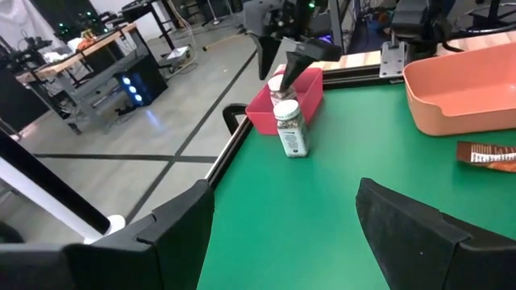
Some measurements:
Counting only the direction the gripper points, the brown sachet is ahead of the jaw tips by 24 centimetres.
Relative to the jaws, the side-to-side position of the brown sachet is 31 centimetres to the right.
